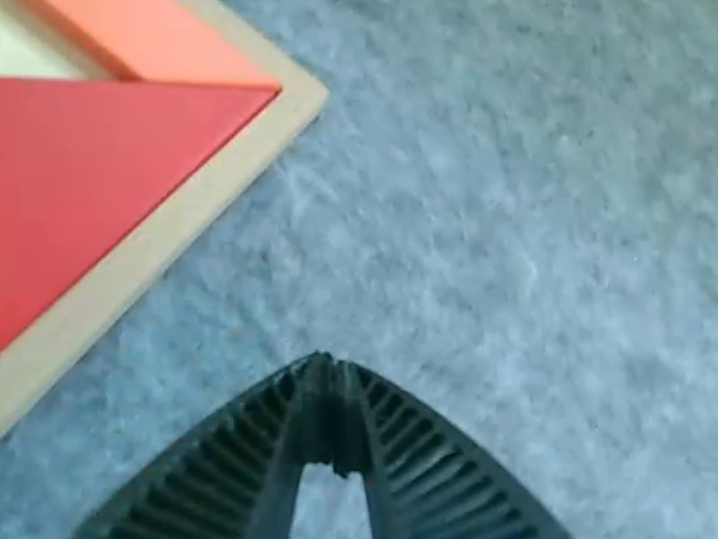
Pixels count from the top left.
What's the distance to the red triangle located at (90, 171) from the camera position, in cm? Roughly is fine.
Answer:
About 15 centimeters
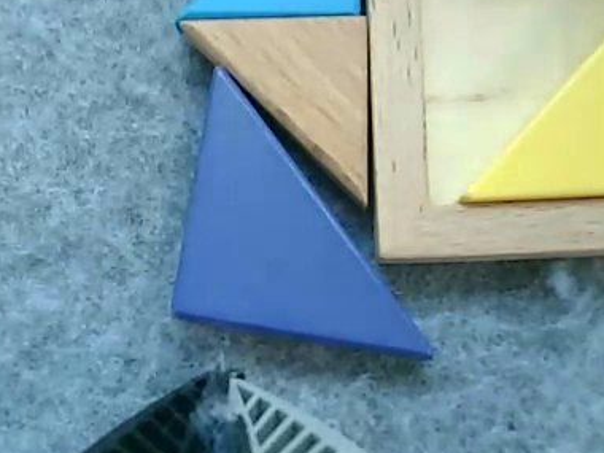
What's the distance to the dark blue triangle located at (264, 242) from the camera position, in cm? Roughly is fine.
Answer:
About 12 centimeters
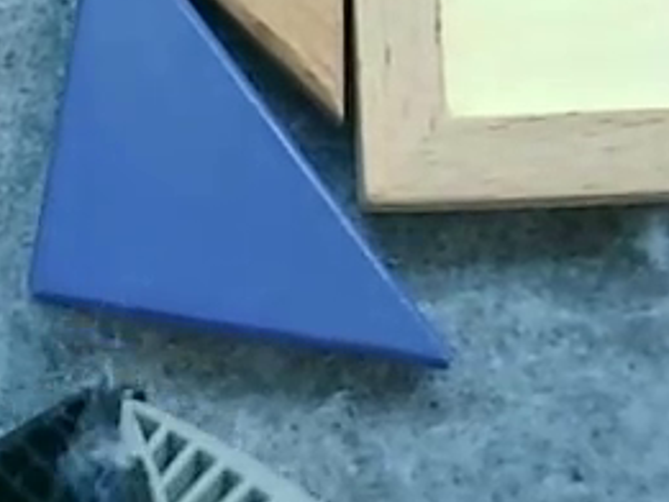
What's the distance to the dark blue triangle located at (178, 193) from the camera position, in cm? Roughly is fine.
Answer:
About 12 centimeters
